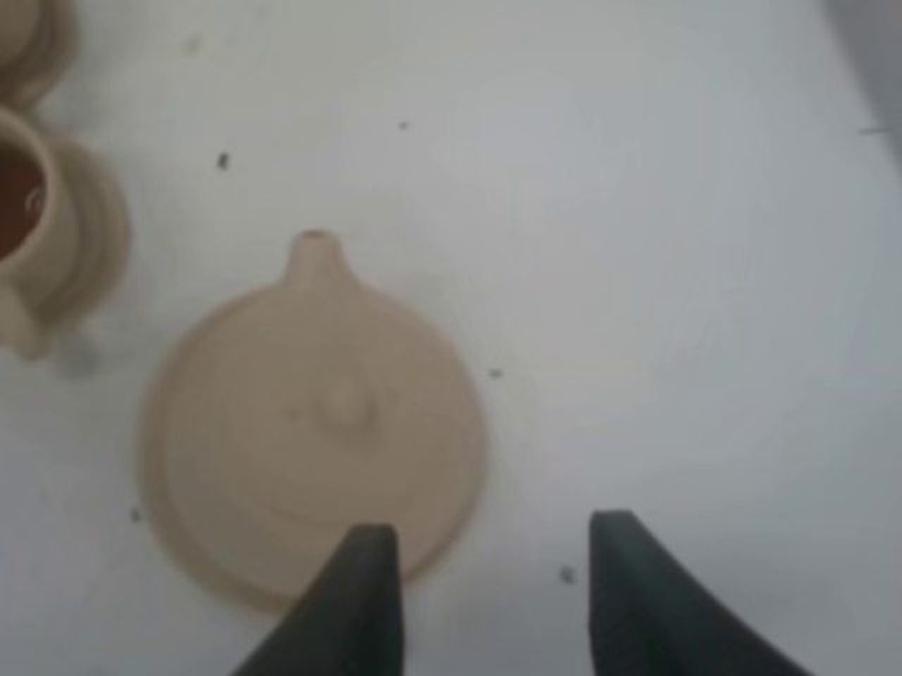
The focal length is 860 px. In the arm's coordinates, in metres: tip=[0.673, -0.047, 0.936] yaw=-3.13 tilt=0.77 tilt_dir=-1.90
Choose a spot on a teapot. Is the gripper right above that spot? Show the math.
Teapot: pixel (323, 423)
Going straight down, the gripper lands at: (283, 592)
Offset right in the picture ≈ 0.009 m
Offset up in the picture ≈ 0.053 m
Picture right, in the arm's axes = (cos(yaw), sin(yaw)) = (cos(-3.13), sin(-3.13)) = (-1.000, -0.012)
Picture up, in the arm's axes = (-sin(yaw), cos(yaw)) = (0.012, -1.000)
Move = offset right × picture right + offset up × picture up = 0.009 × (-1.000, -0.012) + 0.053 × (0.012, -1.000) = (-0.008, -0.053) m
New position = tip + move = (0.673, -0.047) + (-0.008, -0.053) = (0.665, -0.100) m
Distance to move = √((-0.008)² + (-0.053)²) = 0.054 m
Lined up (within 0.02 m)? 0.054 ≥ 0.02, so no
